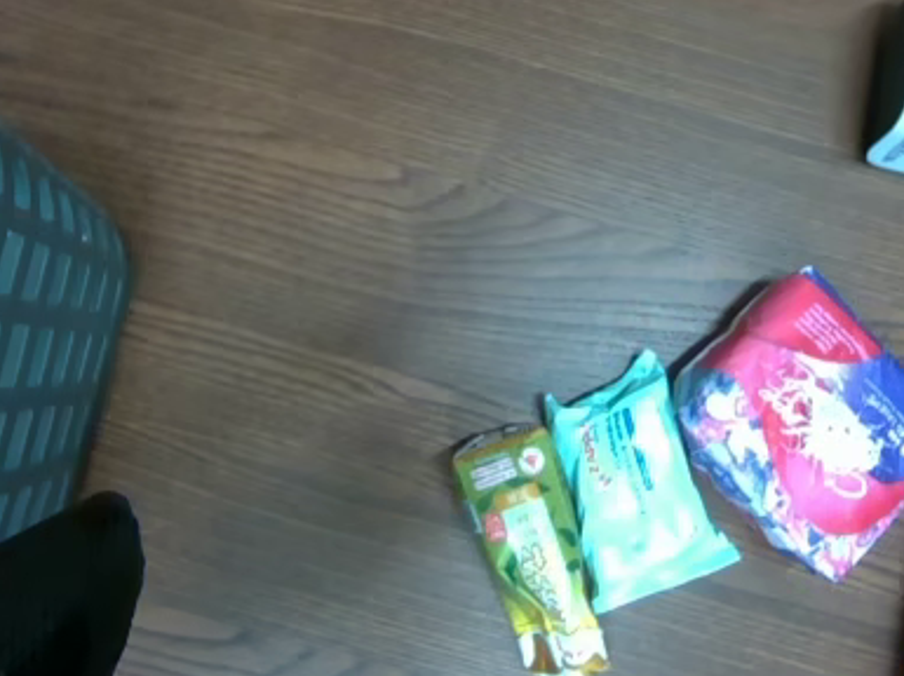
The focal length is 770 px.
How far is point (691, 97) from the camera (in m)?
0.50
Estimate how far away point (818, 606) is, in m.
0.46
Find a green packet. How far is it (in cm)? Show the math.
Position in the image: (506, 461)
Endpoints: (493, 572), (577, 542)
Size in the image = sqrt((577 - 493)^2 + (572 - 542)^2) = 89 px
Physical size: about 4.8 cm
Depth = focal length * physical size / size in the image = 770 * 4.8 / 89 = 41.5 cm
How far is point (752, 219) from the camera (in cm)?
49.3
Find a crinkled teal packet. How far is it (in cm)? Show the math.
Position in the image: (656, 545)
Endpoints: (591, 395), (669, 588)
Size in the image = sqrt((669 - 591)^2 + (588 - 395)^2) = 208 px
Physical size: about 11.7 cm
Depth = focal length * physical size / size in the image = 770 * 11.7 / 208 = 43.3 cm
